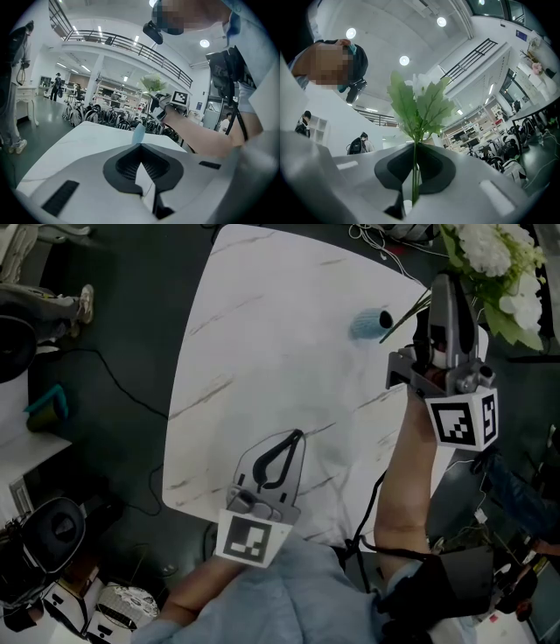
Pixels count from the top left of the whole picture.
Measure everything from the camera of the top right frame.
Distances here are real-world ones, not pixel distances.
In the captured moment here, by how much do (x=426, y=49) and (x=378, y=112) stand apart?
710.8 centimetres

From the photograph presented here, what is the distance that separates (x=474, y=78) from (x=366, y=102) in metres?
7.466

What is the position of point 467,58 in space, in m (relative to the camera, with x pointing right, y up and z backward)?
(2.255, 2.424, -2.201)

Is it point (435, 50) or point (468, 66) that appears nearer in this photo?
point (468, 66)

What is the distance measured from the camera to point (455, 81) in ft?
7.283

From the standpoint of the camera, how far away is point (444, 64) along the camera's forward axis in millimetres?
3216

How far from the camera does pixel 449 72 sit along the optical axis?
8.963 feet

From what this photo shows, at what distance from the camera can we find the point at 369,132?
5.585 feet

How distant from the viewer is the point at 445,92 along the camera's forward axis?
8.129 feet

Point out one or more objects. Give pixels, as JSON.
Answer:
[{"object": "stems", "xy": [414, 174]}, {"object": "leaves", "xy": [420, 102]}]

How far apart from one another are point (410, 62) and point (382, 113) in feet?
18.911

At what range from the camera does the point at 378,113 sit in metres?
6.523

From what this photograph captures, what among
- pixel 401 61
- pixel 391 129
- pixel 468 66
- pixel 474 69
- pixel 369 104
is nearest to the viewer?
pixel 474 69

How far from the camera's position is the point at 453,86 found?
226.4 centimetres

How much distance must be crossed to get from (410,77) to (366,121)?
3733 millimetres

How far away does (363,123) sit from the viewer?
170.9 cm

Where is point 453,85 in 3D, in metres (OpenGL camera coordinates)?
(1.289, 0.958, -2.275)

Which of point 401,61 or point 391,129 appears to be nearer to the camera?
point 401,61
